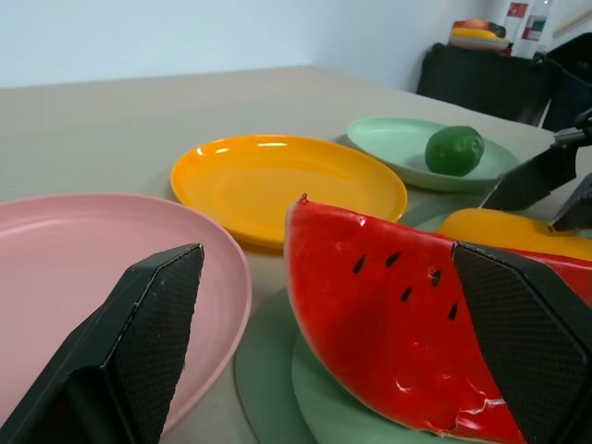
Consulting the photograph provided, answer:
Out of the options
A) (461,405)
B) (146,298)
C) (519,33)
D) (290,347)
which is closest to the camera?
(146,298)

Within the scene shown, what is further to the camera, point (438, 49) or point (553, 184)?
point (438, 49)

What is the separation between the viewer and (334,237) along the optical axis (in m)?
0.14

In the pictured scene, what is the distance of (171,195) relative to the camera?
300 mm

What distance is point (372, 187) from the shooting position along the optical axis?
0.33 metres

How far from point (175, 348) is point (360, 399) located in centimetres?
9.1

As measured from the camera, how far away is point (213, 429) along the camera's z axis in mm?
140

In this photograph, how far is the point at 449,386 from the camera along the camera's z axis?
13.7 cm

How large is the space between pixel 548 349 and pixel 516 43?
54.60 inches

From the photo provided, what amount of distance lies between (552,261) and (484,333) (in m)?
0.06

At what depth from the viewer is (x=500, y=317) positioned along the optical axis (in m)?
0.08

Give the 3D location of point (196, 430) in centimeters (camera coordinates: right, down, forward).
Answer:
(-3.9, 8.0, 13.9)

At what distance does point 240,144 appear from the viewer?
37.8 cm

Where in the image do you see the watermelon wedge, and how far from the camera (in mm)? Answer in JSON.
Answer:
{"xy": [398, 323], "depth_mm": 138}

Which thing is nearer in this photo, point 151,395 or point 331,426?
point 151,395

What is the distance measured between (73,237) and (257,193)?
0.14 meters

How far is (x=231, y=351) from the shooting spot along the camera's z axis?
151mm

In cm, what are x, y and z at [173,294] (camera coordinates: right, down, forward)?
(-2.8, 1.6, 8.2)
